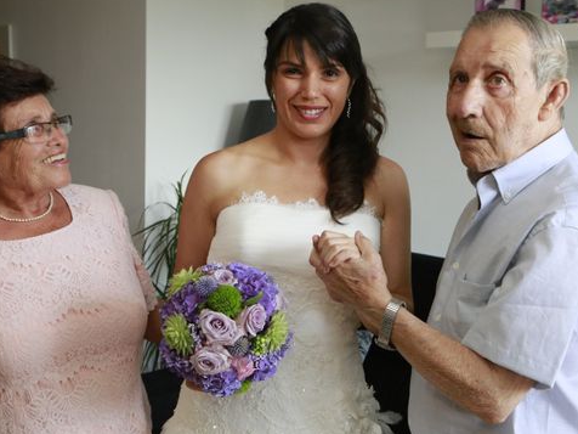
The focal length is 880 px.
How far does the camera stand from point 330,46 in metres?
2.18

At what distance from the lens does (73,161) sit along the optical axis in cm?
491

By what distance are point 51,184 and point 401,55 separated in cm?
265

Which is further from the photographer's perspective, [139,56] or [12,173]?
[139,56]

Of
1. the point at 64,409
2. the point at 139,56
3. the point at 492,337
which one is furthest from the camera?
the point at 139,56

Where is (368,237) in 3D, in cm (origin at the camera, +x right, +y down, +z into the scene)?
(20, 5, 219)

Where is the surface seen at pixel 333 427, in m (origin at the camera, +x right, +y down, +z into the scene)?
(0.11, 0.52, 2.15)

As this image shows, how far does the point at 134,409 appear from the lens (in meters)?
2.09

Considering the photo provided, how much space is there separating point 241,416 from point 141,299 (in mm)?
379

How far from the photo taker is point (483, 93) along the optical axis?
1661 mm

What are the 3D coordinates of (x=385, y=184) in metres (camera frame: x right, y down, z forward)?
(0.25, -0.08, 2.28)

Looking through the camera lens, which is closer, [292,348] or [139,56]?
[292,348]

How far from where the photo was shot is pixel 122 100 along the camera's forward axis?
15.0 feet

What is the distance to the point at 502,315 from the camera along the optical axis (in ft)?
5.02

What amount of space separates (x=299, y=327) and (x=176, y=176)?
2569 mm

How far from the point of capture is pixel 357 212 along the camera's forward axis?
87.0 inches

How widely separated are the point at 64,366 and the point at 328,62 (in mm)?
964

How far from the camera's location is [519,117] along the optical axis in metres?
1.65

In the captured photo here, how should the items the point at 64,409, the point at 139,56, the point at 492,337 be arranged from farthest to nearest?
the point at 139,56 > the point at 64,409 > the point at 492,337

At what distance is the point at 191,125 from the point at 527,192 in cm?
315

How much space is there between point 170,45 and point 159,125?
0.42m

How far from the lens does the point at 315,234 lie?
7.18 ft

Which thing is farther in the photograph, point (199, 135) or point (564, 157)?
point (199, 135)
